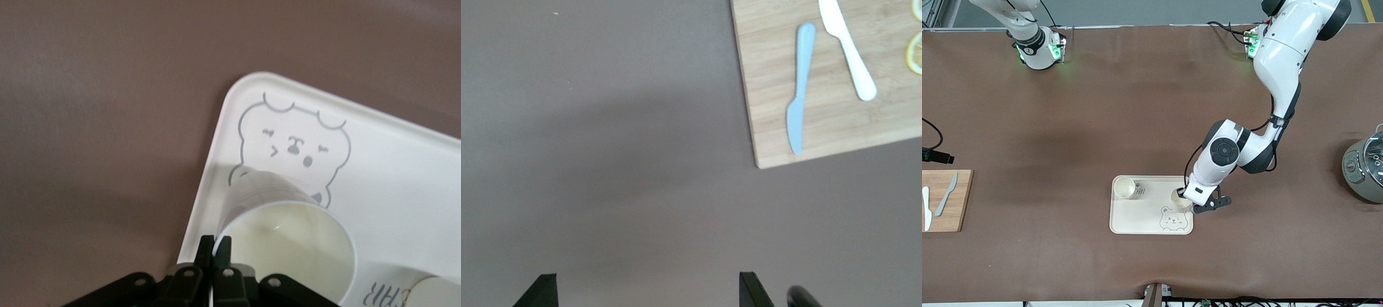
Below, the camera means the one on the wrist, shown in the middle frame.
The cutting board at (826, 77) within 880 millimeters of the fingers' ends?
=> yes
